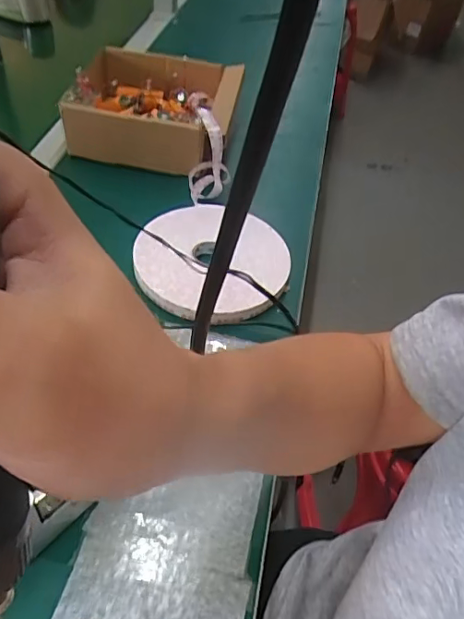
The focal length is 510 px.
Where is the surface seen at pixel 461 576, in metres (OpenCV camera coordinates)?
(0.123, 0.143, 0.274)

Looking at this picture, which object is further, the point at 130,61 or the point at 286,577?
the point at 130,61

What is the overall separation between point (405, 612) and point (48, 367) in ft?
1.021

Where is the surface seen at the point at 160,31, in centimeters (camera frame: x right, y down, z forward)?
(-15.5, -59.4, 112.2)

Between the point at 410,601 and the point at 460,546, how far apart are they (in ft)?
0.192

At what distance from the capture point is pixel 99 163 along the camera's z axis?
691mm

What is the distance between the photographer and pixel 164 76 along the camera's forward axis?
2.607 ft

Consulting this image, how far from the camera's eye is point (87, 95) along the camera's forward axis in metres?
0.685

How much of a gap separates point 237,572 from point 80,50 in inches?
43.45

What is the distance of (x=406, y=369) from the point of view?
0.302 meters

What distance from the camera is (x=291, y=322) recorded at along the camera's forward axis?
1.692ft

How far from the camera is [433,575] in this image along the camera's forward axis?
0.290 m

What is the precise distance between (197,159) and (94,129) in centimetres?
13.8

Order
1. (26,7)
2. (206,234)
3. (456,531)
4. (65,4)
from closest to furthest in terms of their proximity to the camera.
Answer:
1. (456,531)
2. (206,234)
3. (26,7)
4. (65,4)

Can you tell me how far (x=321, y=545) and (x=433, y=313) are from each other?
33.9 cm

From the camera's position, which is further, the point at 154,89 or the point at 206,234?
the point at 154,89

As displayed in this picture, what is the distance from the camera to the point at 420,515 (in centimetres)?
29.8

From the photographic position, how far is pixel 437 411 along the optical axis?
293 millimetres

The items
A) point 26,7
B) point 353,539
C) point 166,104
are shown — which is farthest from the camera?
point 26,7

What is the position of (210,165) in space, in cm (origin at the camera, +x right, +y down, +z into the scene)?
(-2.8, -18.4, 66.8)

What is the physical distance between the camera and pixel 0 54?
43.79 inches

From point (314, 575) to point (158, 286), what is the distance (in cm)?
32.9

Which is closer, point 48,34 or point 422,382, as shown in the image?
point 422,382
